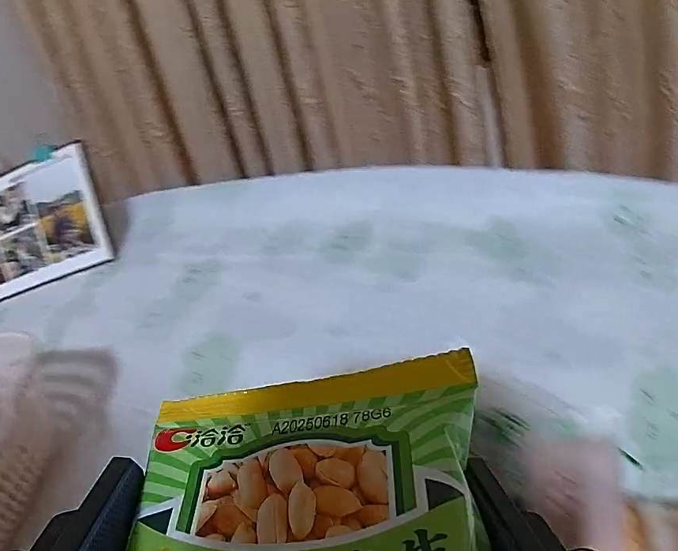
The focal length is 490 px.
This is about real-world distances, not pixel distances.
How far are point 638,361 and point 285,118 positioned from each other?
0.783 metres

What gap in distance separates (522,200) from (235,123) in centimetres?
71.3

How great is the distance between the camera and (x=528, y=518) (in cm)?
8.0

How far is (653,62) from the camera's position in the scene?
62.5 cm

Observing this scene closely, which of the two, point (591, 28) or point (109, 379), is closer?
point (109, 379)

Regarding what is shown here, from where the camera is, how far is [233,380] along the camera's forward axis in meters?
0.287

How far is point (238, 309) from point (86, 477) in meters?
0.166

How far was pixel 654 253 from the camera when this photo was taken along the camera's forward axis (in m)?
0.311

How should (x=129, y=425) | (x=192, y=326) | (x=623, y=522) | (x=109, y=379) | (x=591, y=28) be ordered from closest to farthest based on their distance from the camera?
(x=623, y=522) → (x=129, y=425) → (x=109, y=379) → (x=192, y=326) → (x=591, y=28)

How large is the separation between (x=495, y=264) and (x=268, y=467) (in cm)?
27.9

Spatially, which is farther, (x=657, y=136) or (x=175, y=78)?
(x=175, y=78)

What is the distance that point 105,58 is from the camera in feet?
3.237

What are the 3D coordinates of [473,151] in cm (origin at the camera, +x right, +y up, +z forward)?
(23.7, 22.0, 80.8)

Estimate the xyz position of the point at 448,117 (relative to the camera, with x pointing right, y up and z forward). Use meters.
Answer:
(0.195, 0.280, 0.808)

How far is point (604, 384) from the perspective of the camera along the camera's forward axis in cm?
22.5

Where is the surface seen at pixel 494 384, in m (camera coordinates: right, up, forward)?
(0.076, -0.051, 0.220)

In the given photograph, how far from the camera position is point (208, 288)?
391 mm

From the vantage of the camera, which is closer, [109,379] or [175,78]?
[109,379]

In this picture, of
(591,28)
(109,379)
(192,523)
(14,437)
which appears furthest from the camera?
(591,28)

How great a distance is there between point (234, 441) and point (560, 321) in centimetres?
23.2

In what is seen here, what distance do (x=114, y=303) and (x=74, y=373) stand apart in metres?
0.098

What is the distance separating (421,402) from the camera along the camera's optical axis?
0.107 metres

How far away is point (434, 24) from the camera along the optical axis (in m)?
0.716
